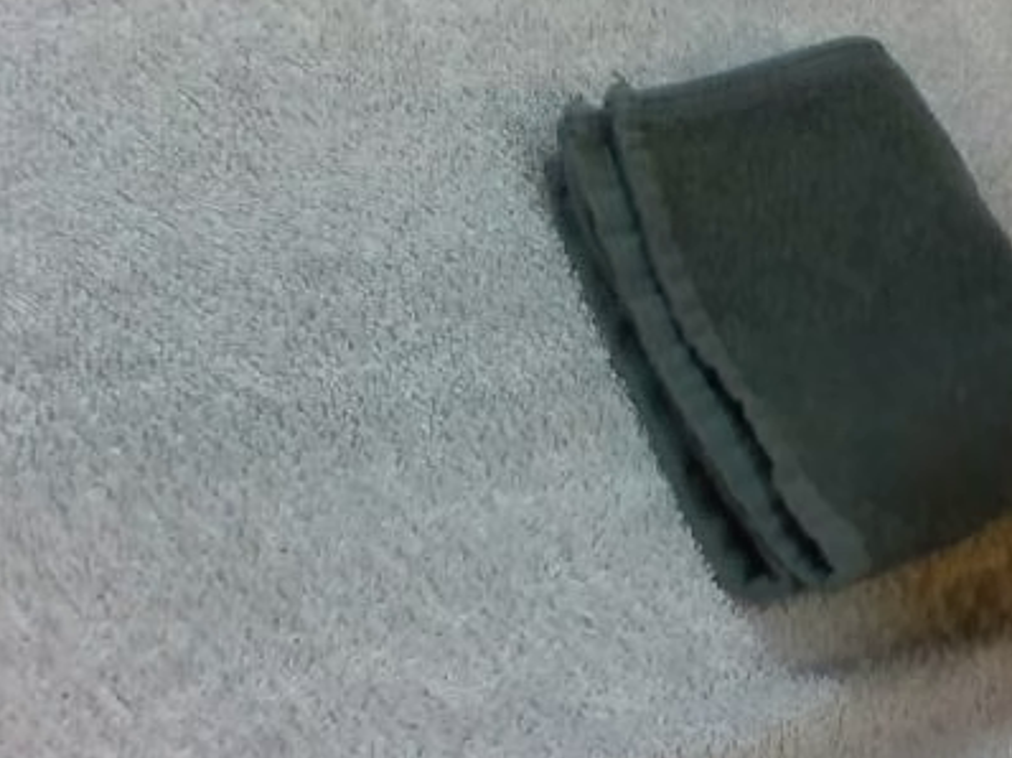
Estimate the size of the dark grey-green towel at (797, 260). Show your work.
Physical span ≈ 14.0 cm
Edge pixels: (707, 80), (939, 545)
Span in the image = √((939 − 707)² + (545 − 80)²) = 520 px
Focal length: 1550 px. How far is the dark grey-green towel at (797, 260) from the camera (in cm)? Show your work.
Depth = focal length × physical span / span in the image = 1550 × 14.0 / 520 = 41.7 cm
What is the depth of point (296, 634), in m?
0.323
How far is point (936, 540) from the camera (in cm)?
42.0
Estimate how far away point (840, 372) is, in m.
0.417
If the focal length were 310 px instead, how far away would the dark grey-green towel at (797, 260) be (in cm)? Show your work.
Depth = focal length × physical span / span in the image = 310 × 14.0 / 520 = 8.3 cm
